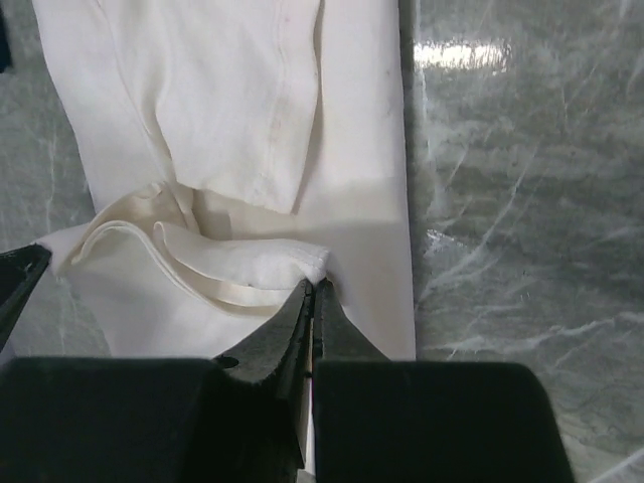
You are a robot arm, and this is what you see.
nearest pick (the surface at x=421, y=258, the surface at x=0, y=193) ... The surface at x=421, y=258.
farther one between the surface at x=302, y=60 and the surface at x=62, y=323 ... The surface at x=62, y=323.
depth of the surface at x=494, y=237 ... 6 inches.
